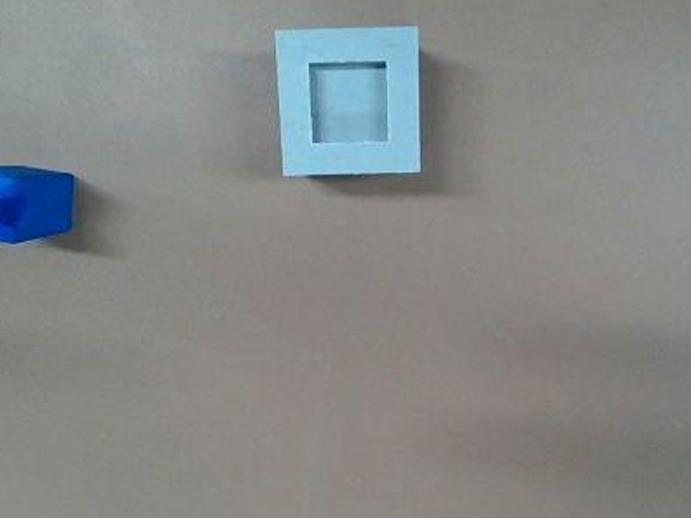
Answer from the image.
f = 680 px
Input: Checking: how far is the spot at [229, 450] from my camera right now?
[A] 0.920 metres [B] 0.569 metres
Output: B
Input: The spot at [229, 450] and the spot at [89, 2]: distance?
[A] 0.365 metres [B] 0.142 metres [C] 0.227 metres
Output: A
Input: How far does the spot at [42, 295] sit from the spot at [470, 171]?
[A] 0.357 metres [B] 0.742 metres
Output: A
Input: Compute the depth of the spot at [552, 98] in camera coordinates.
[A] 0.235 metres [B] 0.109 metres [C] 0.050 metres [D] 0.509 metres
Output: D
